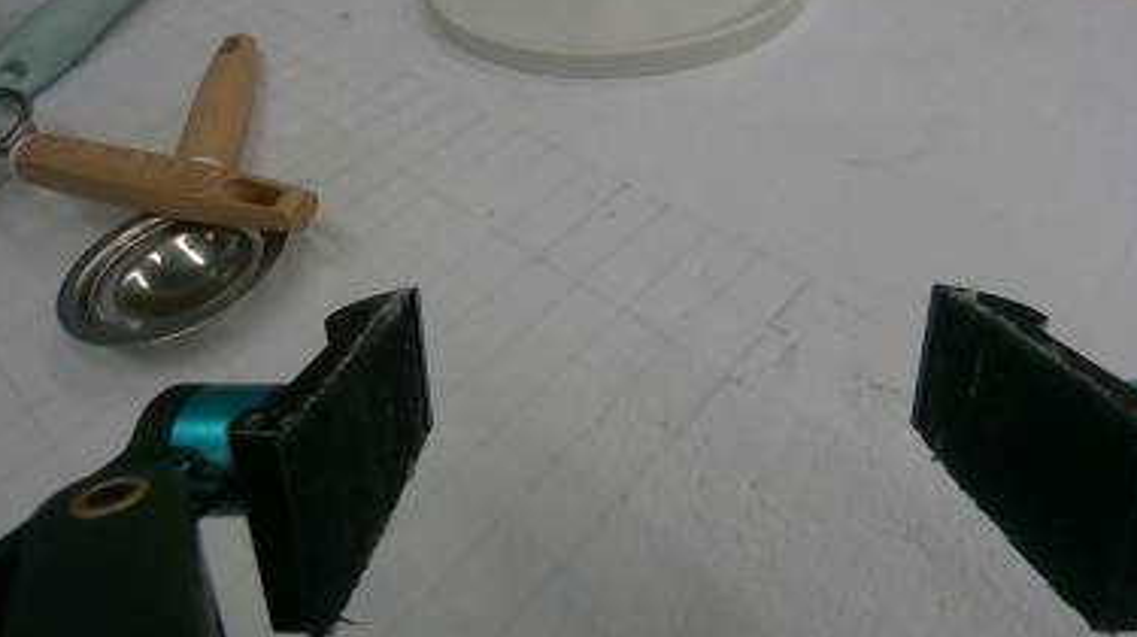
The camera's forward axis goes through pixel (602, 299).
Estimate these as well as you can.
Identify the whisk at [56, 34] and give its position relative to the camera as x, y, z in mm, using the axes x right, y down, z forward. -275, -133, 329
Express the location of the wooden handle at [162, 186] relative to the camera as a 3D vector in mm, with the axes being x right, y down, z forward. -149, -38, 221
